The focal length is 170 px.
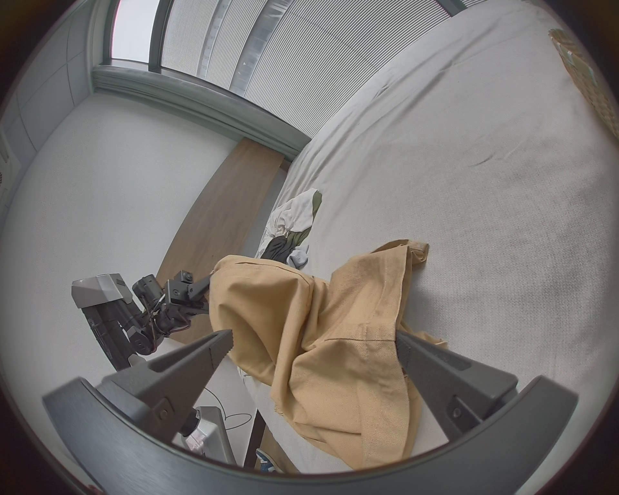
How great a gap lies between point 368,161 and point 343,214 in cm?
13.2

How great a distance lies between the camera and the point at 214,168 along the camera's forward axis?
1067 mm

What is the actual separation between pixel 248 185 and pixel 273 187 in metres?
0.216

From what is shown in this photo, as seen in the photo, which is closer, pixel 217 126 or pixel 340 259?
pixel 340 259

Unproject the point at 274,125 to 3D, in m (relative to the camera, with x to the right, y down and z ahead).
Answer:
(-0.258, -0.911, 1.056)

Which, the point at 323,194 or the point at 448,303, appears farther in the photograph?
the point at 323,194

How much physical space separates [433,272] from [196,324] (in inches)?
39.33

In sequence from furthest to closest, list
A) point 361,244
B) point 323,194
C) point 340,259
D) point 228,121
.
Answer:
1. point 228,121
2. point 323,194
3. point 340,259
4. point 361,244

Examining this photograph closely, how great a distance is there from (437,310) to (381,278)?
0.221ft

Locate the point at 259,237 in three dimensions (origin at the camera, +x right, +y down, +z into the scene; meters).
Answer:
(-0.327, -0.073, 1.061)

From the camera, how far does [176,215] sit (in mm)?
861

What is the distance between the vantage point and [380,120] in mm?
346

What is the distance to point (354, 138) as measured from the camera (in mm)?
442

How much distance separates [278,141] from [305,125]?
248mm

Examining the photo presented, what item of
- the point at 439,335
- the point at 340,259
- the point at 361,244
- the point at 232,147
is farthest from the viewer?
the point at 232,147

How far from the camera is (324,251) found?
35.6 cm

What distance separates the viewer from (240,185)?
1.067 m

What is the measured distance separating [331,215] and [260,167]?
1.045 meters

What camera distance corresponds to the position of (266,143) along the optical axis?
119.5 centimetres

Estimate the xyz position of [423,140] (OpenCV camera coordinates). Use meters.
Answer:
(0.187, -0.177, 0.209)

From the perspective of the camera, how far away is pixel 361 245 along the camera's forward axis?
262 mm

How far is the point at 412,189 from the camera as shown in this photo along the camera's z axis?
208mm

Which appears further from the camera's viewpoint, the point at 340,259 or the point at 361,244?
the point at 340,259
